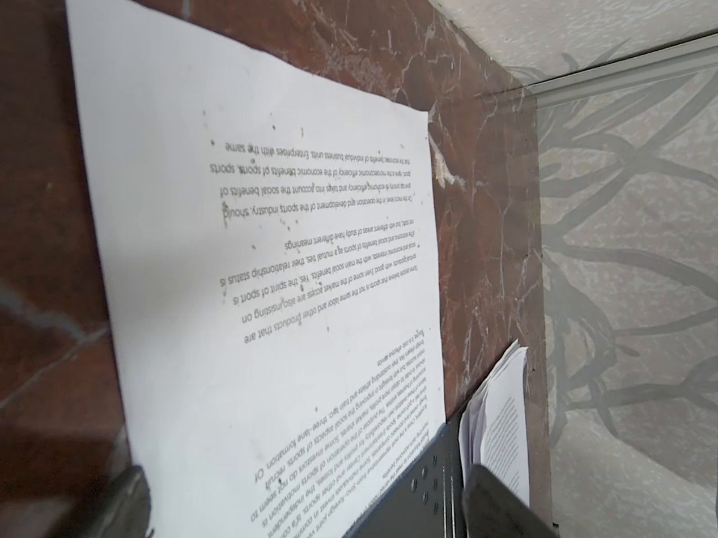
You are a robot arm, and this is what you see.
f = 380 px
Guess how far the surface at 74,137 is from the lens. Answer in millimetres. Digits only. 77
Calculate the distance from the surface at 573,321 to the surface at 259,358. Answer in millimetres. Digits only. 704
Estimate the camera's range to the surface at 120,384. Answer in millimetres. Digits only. 85
